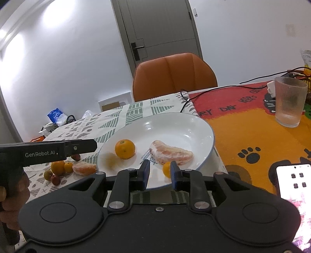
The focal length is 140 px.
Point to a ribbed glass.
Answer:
(289, 101)

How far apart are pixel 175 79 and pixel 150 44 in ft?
3.232

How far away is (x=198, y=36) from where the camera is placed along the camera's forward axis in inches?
56.19

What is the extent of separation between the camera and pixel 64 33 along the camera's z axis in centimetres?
128.8

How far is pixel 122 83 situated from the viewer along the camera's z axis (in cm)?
169.6

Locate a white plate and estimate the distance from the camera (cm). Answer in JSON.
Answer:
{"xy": [175, 124], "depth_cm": 30.6}

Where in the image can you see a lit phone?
(293, 180)

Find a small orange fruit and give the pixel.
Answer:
(167, 169)

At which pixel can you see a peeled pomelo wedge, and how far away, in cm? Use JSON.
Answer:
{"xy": [170, 154], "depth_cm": 22.3}

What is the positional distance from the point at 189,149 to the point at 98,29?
1.836m

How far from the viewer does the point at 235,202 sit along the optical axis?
5.3 centimetres

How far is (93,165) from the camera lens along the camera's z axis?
10.58 inches

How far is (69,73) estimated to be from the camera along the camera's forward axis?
5.139 feet

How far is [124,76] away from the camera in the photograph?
5.436 feet

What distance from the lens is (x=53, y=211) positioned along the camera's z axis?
0.042m

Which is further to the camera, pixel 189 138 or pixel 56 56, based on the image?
pixel 56 56

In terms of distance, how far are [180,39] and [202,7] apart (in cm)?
51.5

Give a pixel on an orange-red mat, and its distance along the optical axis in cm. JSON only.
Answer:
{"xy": [252, 136], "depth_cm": 25.0}

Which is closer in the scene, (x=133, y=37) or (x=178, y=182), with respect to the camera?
(x=178, y=182)

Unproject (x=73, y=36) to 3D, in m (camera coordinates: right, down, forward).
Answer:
(-1.105, -1.170, 1.339)

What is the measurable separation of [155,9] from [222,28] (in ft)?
2.973

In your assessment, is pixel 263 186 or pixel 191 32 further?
pixel 191 32

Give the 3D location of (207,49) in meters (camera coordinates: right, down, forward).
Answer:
(0.518, -0.841, 1.334)
